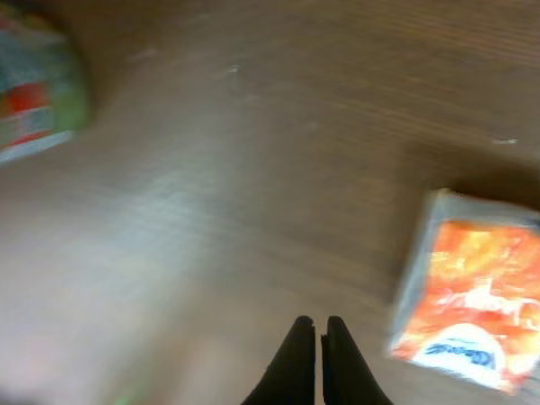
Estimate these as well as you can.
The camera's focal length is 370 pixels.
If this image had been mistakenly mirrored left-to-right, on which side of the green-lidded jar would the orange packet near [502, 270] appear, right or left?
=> left
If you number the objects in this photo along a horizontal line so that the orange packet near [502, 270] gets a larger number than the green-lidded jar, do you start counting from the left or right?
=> left
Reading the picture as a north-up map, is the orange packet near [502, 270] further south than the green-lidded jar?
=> yes
